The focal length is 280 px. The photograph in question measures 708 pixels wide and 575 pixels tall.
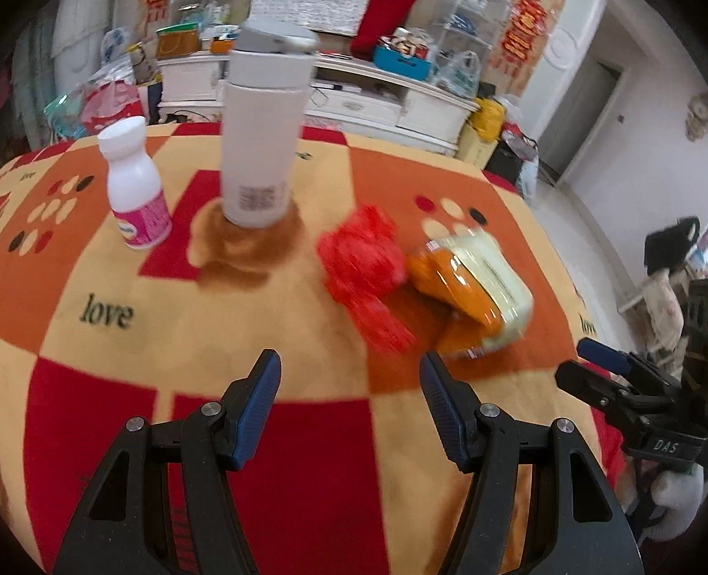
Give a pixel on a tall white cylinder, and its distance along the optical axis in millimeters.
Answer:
(264,131), 165 millimeters

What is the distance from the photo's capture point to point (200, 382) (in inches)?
5.68

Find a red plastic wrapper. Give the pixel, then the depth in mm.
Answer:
[362,270], 180 mm

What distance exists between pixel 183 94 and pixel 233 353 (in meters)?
1.80

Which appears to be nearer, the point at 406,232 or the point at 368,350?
the point at 368,350

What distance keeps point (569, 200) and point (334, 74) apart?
2901 millimetres

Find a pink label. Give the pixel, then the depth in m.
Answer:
(145, 222), 0.169 m

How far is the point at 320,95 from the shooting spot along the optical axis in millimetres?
1264

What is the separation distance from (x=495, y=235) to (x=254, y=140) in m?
0.30

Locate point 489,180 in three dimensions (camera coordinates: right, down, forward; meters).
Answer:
(0.250, -0.198, 0.439)

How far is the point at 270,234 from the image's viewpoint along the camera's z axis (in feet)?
0.75

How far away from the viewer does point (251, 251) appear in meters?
0.21

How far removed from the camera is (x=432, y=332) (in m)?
0.21

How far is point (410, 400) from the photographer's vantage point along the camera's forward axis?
172mm

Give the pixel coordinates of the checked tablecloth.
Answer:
(129,284)

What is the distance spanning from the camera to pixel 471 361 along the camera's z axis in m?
0.20

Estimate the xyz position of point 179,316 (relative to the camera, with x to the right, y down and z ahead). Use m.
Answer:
(-0.121, 0.020, 0.163)

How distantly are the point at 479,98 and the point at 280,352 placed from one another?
1842 mm

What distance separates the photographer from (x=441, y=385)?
9.3 centimetres

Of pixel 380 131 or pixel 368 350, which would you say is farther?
pixel 380 131

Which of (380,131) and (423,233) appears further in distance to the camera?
(380,131)
